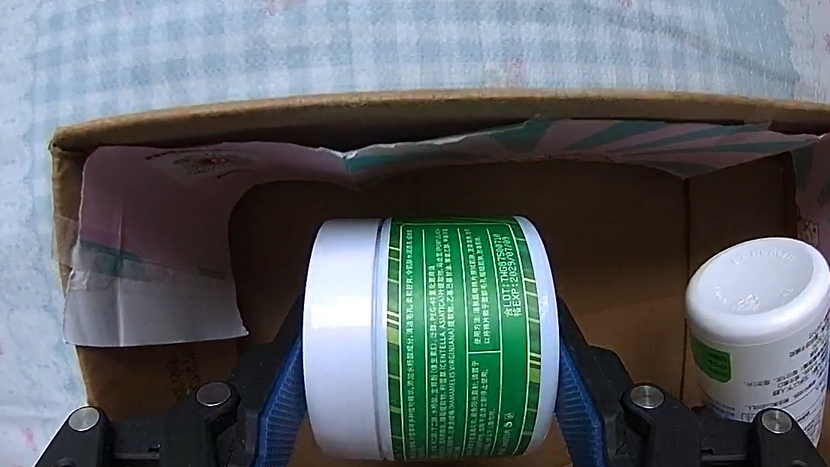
The range from the camera to the green label at column 463, row 314 is 9.5 cm.
Edge to edge, the green label at column 463, row 314 spans 3.2 cm.
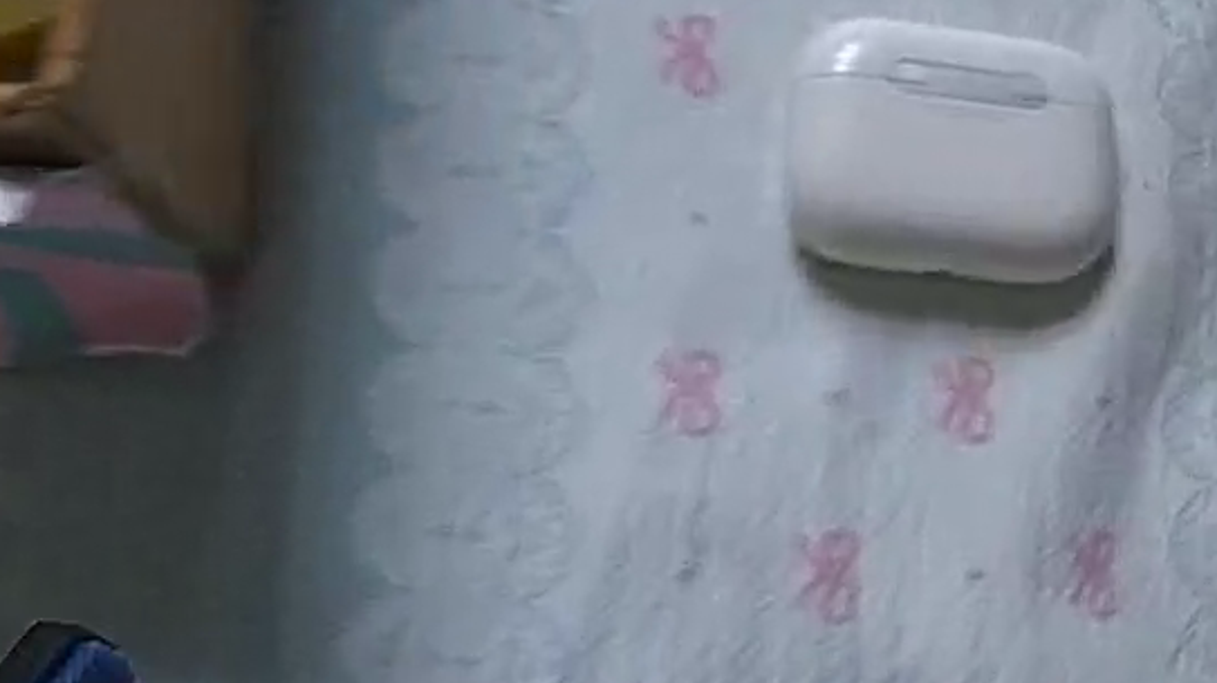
The range from the camera to the small white case at column 942, row 148 is 23.2 cm.
Edge to edge, the small white case at column 942, row 148 spans 5.8 cm.
